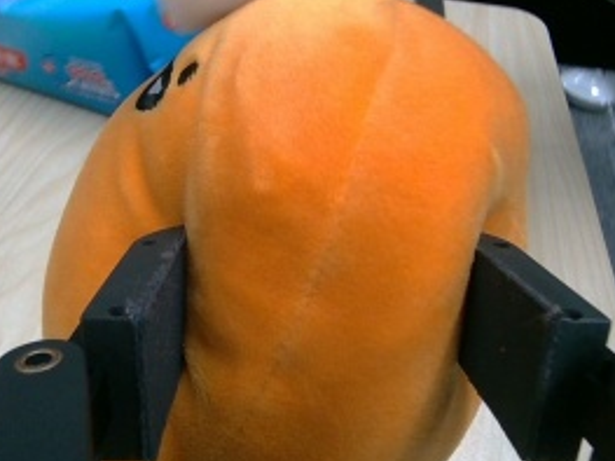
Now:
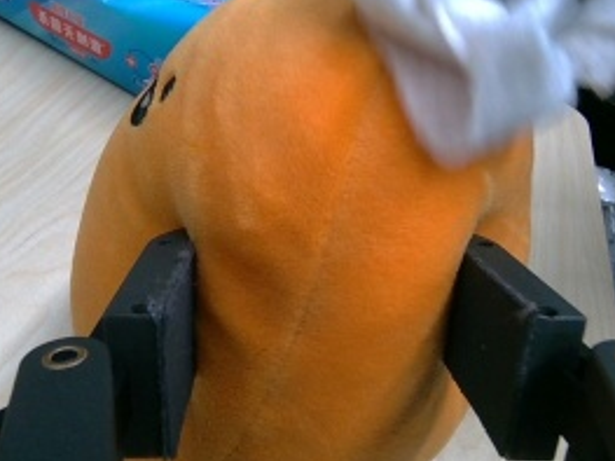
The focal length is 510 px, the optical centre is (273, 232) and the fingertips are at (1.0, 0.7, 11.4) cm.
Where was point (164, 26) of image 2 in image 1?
[74, 23]
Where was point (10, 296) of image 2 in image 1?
out of view
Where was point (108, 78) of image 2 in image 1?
[35, 88]
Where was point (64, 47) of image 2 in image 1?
out of view
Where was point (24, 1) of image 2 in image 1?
out of view
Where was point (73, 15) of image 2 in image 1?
out of view
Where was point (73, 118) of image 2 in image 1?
[5, 137]
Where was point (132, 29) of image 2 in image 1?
[41, 33]
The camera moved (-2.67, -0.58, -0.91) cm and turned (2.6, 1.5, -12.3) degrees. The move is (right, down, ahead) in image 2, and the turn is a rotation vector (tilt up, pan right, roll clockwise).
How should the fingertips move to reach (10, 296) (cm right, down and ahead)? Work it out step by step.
Same point in image 1: out of view, so can't triangulate
Estimated depth: about 19.1 cm
Right of the camera = (x - centre x) * depth / focal length = (10 - 273) * 19.1 / 510 = -9.8 cm
Down from the camera = (y - centre y) * depth / focal length = (296 - 232) * 19.1 / 510 = 2.4 cm
Offset = (right, down, depth) - fingertips = (-9.8, 2.4, 19.1) - (1.0, 0.7, 11.4) = (-10.8, 1.7, 7.7) cm
Would closing now pinch that exact spot? no
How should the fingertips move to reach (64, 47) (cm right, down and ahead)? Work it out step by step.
Same point in image 1: out of view, so can't triangulate
Estimated depth: about 29.0 cm
Right of the camera = (x - centre x) * depth / focal length = (64 - 273) * 29.0 / 510 = -11.9 cm
Down from the camera = (y - centre y) * depth / focal length = (47 - 232) * 29.0 / 510 = -10.5 cm
Offset = (right, down, depth) - fingertips = (-11.9, -10.5, 29.0) - (1.0, 0.7, 11.4) = (-12.9, -11.2, 17.6) cm
Would closing now pinch that exact spot? no
